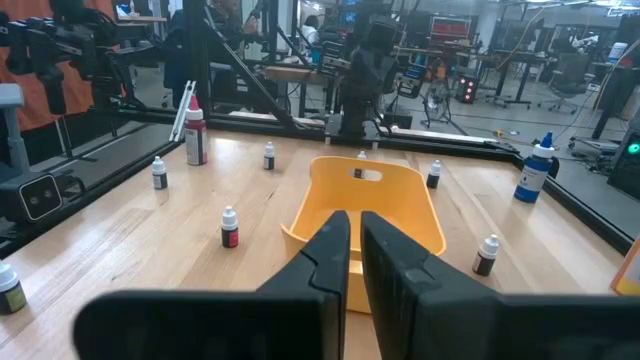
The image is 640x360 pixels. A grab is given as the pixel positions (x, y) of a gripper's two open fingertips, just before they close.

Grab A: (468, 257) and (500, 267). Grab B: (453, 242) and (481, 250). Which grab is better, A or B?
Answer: A

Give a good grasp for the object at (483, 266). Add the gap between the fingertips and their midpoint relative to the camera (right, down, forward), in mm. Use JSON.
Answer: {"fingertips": [[466, 254], [502, 268]], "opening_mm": 38, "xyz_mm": [187, 92, 365]}

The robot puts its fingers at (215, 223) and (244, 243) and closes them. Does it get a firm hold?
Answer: Yes

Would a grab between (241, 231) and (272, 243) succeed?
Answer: No

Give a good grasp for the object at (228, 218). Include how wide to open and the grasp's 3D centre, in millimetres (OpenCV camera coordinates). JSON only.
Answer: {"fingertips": [[212, 234], [247, 232]], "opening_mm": 38, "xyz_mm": [-100, 61, 370]}

